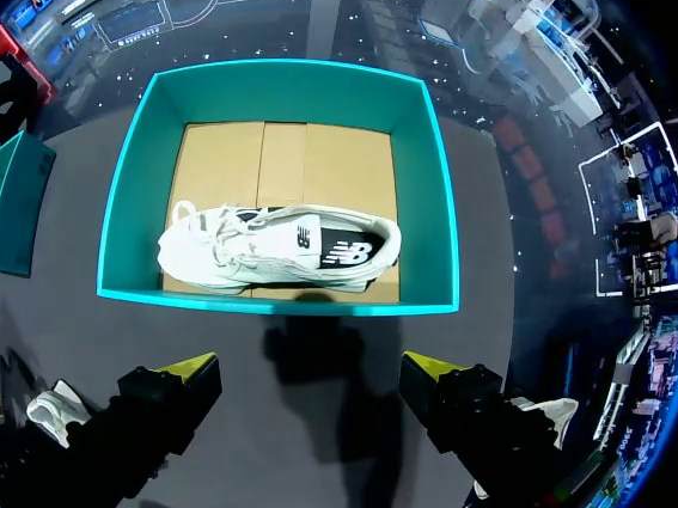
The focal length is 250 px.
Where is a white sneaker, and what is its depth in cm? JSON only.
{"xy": [226, 249], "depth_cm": 25.5}
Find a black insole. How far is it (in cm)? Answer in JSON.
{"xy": [343, 248], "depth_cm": 30.6}
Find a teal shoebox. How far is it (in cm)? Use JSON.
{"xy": [258, 90], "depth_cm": 28.8}
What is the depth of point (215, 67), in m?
0.233
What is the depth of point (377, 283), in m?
0.356
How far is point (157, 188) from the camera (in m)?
0.303
